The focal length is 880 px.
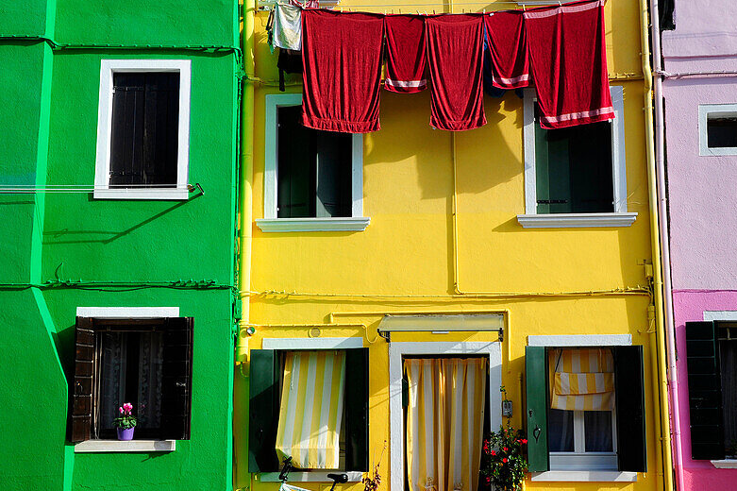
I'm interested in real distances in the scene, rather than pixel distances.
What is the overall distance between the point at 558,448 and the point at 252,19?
6.94 metres

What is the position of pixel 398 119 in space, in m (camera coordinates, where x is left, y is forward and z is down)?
(-0.40, 11.76, -1.68)

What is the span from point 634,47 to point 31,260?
317 inches

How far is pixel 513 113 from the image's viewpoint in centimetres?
1163

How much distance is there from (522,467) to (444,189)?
3654mm

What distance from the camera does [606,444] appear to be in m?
11.2

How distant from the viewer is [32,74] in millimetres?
11011

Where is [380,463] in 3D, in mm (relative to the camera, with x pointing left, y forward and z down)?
(-158, 11162, 2749)

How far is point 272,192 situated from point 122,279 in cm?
219

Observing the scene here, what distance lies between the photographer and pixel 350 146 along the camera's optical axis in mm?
11876

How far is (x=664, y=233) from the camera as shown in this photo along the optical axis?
1113 cm

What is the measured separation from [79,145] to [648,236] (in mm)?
7270

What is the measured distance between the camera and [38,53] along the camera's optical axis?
1103 cm

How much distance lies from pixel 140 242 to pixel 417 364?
3.81 metres

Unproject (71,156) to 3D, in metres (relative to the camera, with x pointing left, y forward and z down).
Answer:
(3.68, 11.17, -1.11)

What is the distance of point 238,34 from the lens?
11.5 m

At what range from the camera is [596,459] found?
36.3 ft

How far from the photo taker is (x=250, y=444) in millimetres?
11073
